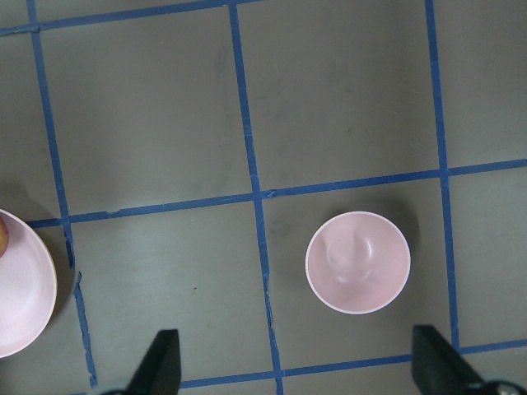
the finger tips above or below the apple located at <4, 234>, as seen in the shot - below
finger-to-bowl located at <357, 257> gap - 34.3cm
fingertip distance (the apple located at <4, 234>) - 44.2cm
